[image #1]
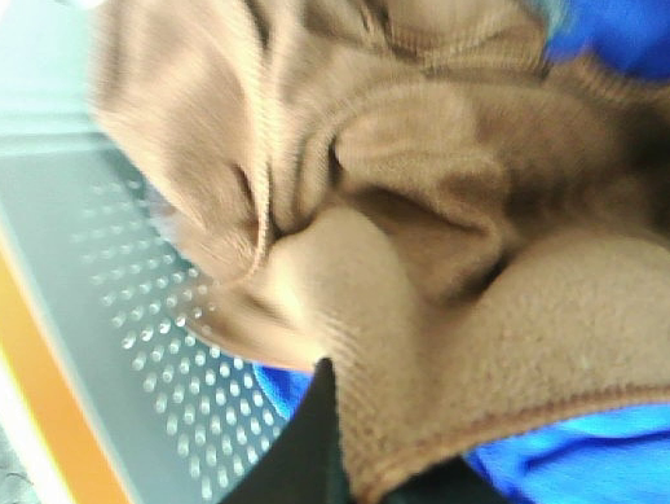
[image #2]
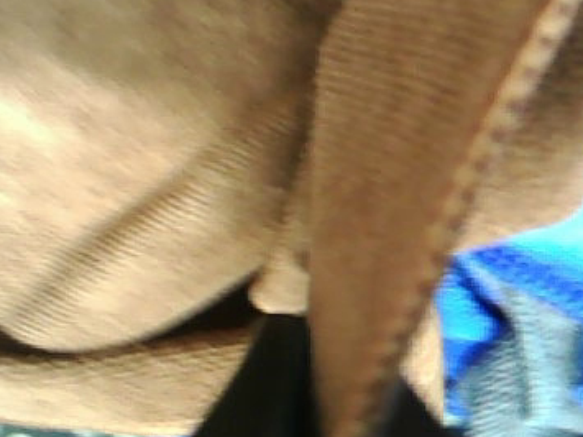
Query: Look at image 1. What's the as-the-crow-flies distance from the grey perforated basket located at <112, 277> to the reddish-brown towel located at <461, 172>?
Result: Around 16.5 centimetres.
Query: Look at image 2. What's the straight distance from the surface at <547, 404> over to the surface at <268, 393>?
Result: Around 9.7 centimetres.
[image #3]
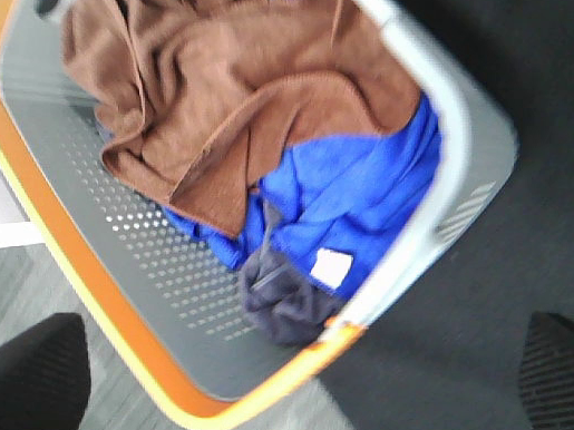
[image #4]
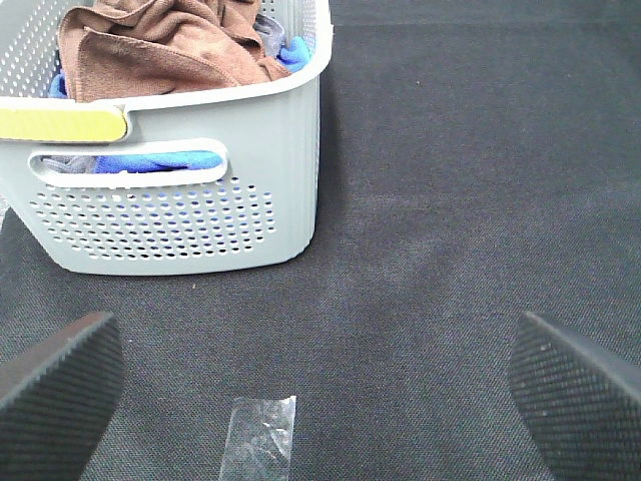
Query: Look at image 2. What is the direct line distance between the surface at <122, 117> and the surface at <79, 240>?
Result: Around 3.1 centimetres.
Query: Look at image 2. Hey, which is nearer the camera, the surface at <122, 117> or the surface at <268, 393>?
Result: The surface at <268, 393>.
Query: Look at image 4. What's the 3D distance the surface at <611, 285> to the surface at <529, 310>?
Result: Around 7.6 centimetres.
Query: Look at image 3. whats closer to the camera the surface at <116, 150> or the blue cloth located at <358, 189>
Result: The blue cloth located at <358, 189>.
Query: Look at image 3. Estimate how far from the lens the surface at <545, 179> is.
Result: Around 38.7 centimetres.
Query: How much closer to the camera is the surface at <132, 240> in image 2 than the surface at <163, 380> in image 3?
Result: 20.3 centimetres.
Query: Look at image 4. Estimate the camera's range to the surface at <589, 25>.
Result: Around 67.3 centimetres.
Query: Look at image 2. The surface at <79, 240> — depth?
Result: Around 15.4 centimetres.
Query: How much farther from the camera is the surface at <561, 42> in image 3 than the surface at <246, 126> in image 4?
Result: 7.6 centimetres.
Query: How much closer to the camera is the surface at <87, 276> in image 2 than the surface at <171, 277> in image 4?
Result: 27.2 centimetres.
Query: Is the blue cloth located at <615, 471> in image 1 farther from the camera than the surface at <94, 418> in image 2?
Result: Yes.
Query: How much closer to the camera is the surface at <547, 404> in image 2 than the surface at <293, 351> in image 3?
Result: 25.4 centimetres.
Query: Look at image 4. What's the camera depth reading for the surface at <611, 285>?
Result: Around 41.1 centimetres.
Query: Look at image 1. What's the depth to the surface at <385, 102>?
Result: Around 25.6 centimetres.
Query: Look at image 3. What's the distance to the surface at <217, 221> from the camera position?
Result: Around 43.7 centimetres.
